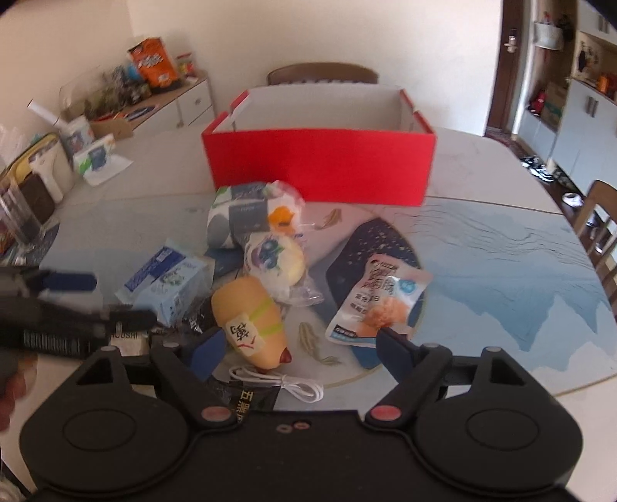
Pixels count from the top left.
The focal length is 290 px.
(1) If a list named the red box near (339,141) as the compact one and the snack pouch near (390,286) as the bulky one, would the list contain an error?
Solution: yes
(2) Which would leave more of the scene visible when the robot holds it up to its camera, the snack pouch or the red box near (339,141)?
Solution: the snack pouch
